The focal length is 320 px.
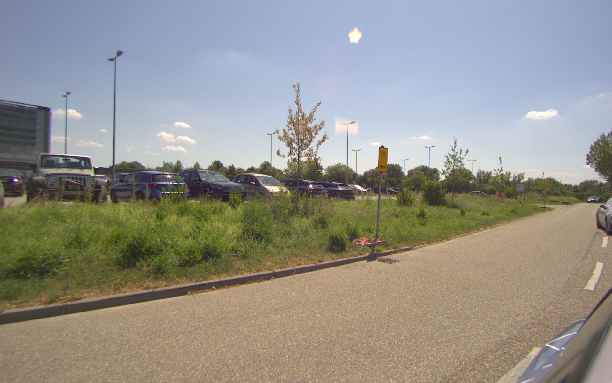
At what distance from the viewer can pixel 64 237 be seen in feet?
19.4

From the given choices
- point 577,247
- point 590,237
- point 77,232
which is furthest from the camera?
point 590,237

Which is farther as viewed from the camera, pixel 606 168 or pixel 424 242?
pixel 606 168

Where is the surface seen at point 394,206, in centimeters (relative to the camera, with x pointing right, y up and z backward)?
(470, -91, -1601)

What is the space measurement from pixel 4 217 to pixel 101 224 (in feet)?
6.71

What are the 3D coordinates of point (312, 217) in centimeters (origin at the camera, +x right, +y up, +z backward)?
(32, -85, -941)

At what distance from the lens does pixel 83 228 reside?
6.89 meters

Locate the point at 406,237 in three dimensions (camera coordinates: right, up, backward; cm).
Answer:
(303, -138, -913)

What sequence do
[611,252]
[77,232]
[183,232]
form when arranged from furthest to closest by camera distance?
[611,252] → [183,232] → [77,232]

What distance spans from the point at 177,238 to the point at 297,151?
19.4 ft

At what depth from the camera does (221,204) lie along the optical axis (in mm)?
12000

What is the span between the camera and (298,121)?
10359 mm

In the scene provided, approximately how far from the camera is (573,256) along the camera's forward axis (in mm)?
7649

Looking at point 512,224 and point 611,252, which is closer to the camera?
point 611,252

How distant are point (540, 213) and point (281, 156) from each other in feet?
72.7

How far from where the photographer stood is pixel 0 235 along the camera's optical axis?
5.82 metres

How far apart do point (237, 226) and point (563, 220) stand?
18879mm

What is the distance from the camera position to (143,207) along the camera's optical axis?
930 cm

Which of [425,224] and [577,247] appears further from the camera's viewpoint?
[425,224]

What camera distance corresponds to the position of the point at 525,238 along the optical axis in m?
10.5

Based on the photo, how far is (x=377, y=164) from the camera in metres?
8.34

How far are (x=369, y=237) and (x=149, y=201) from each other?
7.54m

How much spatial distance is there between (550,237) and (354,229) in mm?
7680
